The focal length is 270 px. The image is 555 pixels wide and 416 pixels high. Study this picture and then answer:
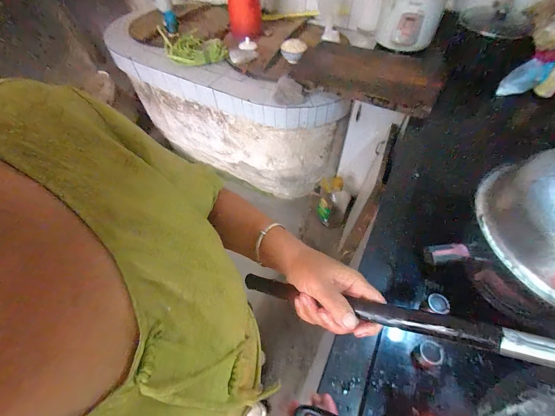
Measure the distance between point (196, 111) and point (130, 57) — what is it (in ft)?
1.302

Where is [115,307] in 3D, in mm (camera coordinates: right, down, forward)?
(-111, 68, 182)

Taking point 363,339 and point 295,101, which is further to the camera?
point 295,101

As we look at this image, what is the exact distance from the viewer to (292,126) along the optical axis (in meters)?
1.132

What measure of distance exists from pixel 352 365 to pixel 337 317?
0.304 meters

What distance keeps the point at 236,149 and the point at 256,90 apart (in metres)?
0.417

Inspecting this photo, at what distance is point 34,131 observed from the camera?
172 mm

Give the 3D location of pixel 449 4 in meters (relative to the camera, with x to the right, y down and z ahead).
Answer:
(0.683, -0.809, 1.052)

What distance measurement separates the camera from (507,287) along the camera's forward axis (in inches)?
16.93

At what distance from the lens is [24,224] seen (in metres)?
0.160

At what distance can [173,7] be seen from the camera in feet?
5.949

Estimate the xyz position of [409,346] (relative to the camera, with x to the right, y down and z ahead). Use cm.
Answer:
(24.1, 25.2, 48.6)

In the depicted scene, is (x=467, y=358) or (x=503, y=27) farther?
(x=503, y=27)

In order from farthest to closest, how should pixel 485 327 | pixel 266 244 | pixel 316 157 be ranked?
pixel 316 157
pixel 485 327
pixel 266 244

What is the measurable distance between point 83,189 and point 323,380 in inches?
19.56

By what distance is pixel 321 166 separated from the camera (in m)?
1.453

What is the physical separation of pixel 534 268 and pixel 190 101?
143.8cm

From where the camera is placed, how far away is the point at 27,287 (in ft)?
0.519

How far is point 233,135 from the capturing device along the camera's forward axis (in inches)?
54.62

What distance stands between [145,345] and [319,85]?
1094mm

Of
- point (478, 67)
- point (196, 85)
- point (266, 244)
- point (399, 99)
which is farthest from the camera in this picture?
point (196, 85)

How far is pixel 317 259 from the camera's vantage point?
302 millimetres

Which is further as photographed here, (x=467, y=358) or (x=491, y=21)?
(x=491, y=21)
